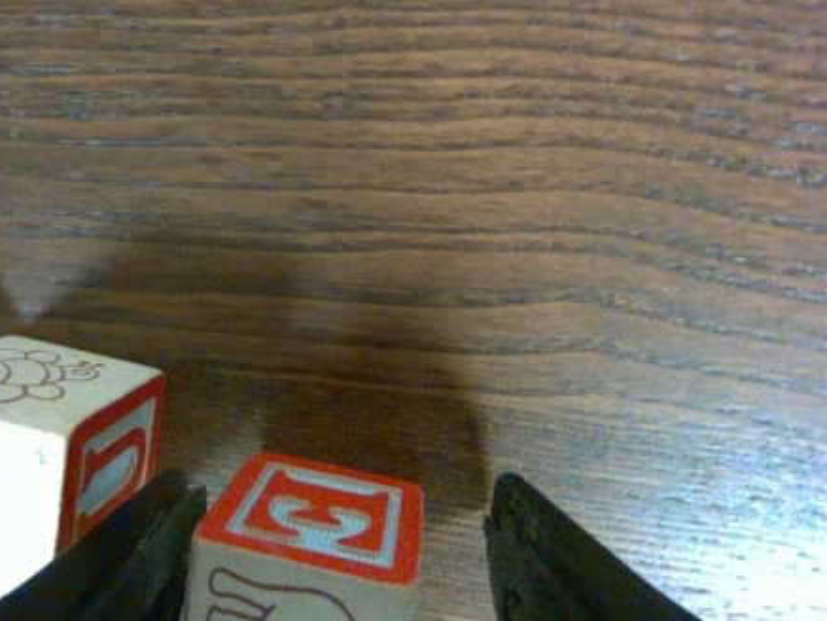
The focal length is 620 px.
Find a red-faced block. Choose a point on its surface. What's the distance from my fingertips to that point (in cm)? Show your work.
Where the fingertips would meet: at (335, 504), depth ≈ 9.5 cm
Red-faced block: at (307, 546), depth ≈ 7.7 cm
Forward = object depth - fingertip depth = 7.7 - 9.5 = -1.8 cm
Right of the fingertips ≈ -0.4 cm
Down from the fingertips ≈ -0.1 cm
Total distance = sqrt(forward^2 + right^2 + down^2) = sqrt((-1.8)^2 + (-0.4)^2 + (-0.1)^2) = 1.8 cm
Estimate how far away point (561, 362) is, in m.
0.099
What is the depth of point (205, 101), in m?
0.104
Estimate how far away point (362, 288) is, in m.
0.103
